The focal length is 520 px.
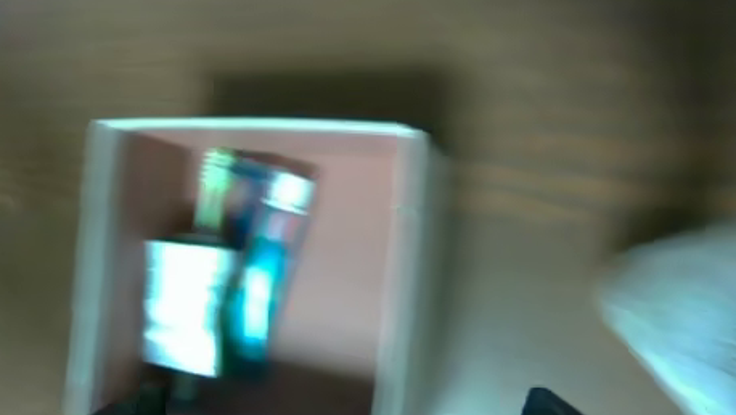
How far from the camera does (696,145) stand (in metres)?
0.29

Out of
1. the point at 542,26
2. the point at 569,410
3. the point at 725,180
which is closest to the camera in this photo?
the point at 569,410

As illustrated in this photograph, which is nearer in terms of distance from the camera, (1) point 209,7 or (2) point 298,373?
(2) point 298,373

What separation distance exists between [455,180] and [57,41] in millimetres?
360

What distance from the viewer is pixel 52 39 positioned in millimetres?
439

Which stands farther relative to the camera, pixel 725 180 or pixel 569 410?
pixel 725 180

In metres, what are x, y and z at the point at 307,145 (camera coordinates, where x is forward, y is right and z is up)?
(0.333, -0.039, 0.039)

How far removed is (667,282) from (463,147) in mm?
136

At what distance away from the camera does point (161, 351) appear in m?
0.34

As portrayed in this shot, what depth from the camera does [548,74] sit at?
0.32 metres

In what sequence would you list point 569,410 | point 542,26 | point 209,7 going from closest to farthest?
1. point 569,410
2. point 542,26
3. point 209,7

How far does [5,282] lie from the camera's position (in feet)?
1.44

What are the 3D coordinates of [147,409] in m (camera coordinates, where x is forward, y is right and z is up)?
(0.083, -0.037, -0.034)

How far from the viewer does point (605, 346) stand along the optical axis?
0.970 ft

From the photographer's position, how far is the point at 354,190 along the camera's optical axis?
1.126 feet

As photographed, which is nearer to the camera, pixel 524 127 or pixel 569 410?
pixel 569 410

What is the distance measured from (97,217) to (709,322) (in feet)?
1.13

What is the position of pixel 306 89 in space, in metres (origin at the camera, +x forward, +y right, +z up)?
(0.363, -0.043, 0.081)

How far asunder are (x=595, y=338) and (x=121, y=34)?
0.41 metres

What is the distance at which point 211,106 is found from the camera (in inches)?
15.17

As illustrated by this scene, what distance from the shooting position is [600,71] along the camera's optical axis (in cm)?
30.9

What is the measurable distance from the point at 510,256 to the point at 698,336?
0.342 feet

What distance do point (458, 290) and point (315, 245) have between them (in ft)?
0.32
